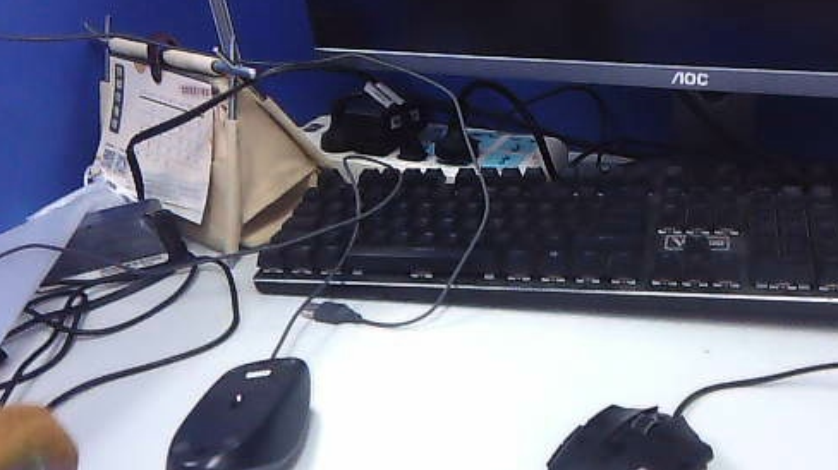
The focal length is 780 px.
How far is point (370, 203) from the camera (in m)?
0.607
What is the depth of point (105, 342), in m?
0.553
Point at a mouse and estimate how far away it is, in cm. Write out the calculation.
Location: (239, 439)
Endpoints: (181, 426), (308, 426)
Span in pixels = 308 - 181 = 127 px
Real span: about 6.5 cm
Depth = focal length * real span / span in pixels = 780 * 6.5 / 127 = 39.9 cm
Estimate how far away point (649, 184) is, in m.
0.589
